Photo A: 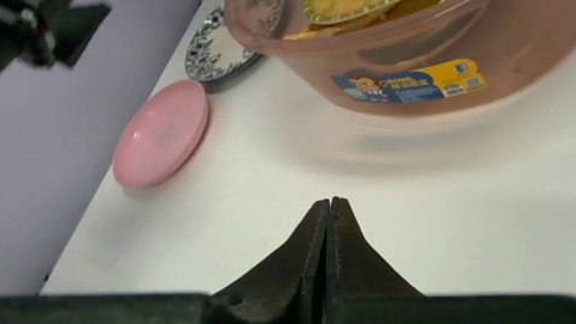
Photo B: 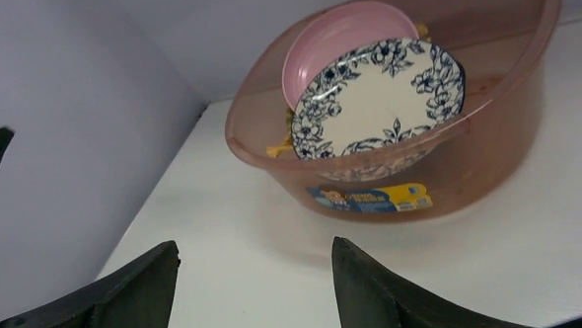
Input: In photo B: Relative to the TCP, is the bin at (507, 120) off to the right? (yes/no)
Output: Yes
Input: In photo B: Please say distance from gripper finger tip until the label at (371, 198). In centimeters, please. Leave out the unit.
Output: 32
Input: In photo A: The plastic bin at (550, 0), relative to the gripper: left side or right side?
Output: right
